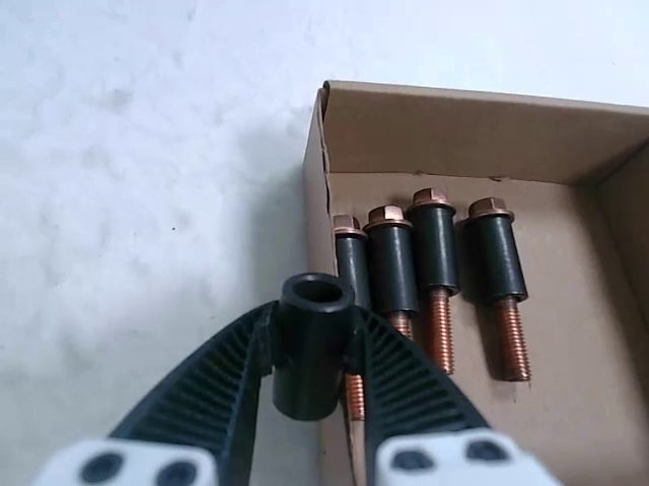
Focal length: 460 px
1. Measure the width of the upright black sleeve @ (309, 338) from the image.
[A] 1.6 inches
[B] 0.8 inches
[B]
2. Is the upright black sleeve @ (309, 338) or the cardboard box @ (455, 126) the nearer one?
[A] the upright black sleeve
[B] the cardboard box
[A]
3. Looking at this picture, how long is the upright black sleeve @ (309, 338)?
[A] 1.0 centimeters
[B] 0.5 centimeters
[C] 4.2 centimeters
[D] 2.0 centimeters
[C]
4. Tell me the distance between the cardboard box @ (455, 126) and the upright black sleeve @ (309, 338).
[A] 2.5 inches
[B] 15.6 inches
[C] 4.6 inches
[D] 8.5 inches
[C]
